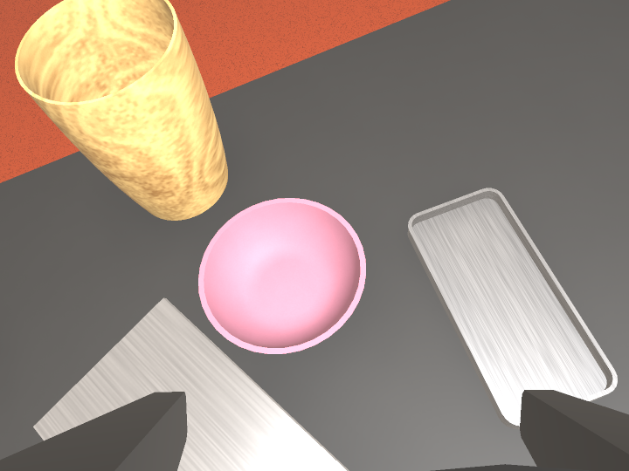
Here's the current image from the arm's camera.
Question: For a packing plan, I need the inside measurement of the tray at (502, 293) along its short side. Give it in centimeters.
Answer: Roughly 5.4 cm

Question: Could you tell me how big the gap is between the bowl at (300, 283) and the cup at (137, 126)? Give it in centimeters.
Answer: Roughly 3.0 cm

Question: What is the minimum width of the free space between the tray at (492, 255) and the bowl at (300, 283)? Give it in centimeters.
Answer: Roughly 3.5 cm

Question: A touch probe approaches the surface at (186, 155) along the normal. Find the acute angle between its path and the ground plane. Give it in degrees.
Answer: Roughly 4 degrees

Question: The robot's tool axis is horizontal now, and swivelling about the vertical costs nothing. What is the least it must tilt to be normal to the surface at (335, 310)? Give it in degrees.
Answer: Roughly 43 degrees

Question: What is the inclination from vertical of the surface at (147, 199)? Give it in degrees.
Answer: Roughly 7 degrees

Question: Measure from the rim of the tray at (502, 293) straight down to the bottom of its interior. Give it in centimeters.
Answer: Roughly 0.8 cm

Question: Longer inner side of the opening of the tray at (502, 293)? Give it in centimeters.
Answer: Roughly 12.0 cm

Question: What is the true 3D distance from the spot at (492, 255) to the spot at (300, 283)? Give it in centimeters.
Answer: Roughly 10.8 cm

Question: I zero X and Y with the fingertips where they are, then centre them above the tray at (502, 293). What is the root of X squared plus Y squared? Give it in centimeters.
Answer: Roughly 11.0 cm

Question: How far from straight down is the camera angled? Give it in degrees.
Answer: Roughly 29 degrees

